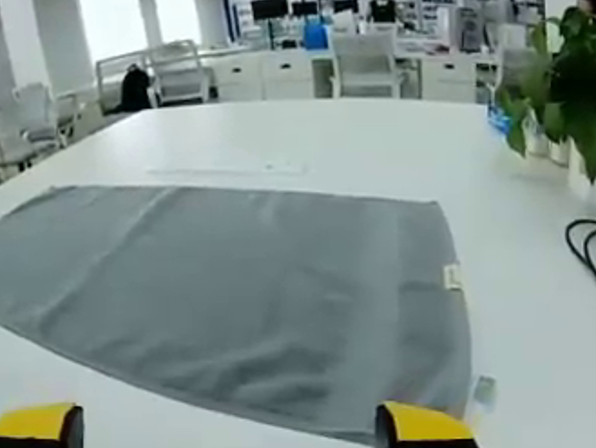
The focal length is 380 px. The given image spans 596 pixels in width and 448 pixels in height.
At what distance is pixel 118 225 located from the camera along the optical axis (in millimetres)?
489

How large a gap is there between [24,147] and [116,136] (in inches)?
99.13

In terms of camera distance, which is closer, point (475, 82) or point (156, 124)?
point (156, 124)

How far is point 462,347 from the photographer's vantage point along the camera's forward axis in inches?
10.88

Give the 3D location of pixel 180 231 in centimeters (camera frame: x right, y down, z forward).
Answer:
(-14.6, 0.9, 46.5)

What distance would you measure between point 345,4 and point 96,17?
12.663 feet

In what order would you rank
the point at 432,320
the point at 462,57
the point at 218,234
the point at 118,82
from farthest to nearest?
the point at 118,82 > the point at 462,57 > the point at 218,234 > the point at 432,320

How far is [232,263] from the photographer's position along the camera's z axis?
0.40 metres

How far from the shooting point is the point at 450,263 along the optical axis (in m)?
0.37

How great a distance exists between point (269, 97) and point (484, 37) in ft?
6.76

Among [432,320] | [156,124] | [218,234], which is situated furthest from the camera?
[156,124]

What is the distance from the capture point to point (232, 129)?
2.893ft

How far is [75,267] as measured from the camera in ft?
1.31

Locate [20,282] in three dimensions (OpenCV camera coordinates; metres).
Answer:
(-0.334, 0.071, 0.376)

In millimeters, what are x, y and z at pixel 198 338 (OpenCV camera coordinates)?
(-81, 95, 301)

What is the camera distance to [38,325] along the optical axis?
308mm

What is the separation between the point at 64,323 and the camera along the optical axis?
31.3 centimetres

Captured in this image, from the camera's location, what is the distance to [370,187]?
1.773 ft

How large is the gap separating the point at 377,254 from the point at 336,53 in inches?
102.48

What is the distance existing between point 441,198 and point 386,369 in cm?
30.2

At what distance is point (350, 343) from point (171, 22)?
22.074 ft

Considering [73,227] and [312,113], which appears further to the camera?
[312,113]

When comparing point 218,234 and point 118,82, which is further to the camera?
point 118,82
